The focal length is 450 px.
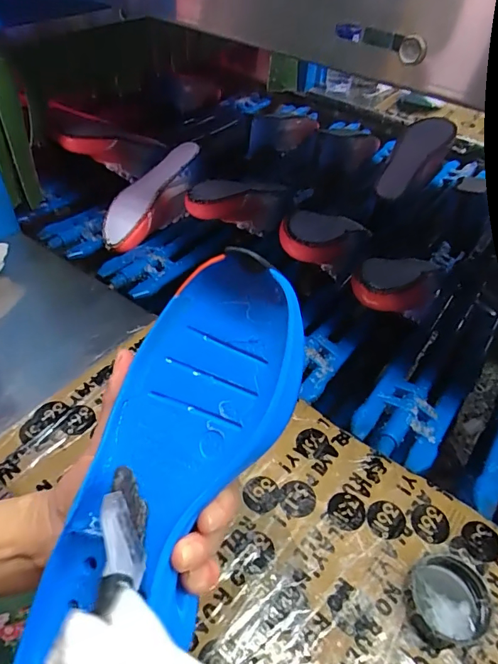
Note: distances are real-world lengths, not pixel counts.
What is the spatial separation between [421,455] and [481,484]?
6.5cm

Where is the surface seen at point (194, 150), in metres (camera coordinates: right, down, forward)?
(-0.090, -0.299, 0.749)

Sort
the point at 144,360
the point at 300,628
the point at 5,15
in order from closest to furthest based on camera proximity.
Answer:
the point at 144,360, the point at 300,628, the point at 5,15

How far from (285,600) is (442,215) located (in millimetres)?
641

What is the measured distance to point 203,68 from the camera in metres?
1.034

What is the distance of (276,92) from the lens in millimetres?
1100

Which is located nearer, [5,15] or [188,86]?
[5,15]

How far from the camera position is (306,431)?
0.459 metres

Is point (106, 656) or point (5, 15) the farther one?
point (5, 15)

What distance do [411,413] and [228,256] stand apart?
35.9 cm

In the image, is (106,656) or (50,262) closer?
(106,656)

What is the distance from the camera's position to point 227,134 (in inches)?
40.14

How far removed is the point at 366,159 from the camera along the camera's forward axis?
937 mm

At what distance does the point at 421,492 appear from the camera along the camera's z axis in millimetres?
422

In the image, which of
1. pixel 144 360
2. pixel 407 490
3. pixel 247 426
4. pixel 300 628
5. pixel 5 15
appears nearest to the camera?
pixel 247 426

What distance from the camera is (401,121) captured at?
1022mm

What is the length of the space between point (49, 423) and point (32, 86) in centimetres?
57.0

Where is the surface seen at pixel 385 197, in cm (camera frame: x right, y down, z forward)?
(23.2, -22.9, 77.3)

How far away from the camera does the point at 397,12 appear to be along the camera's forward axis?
26.5 cm

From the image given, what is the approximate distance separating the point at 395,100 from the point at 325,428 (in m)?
0.916

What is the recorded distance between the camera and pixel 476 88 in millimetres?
284

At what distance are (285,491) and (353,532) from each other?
68 millimetres

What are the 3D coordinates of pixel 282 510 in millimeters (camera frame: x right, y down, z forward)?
(30, 159, 406)
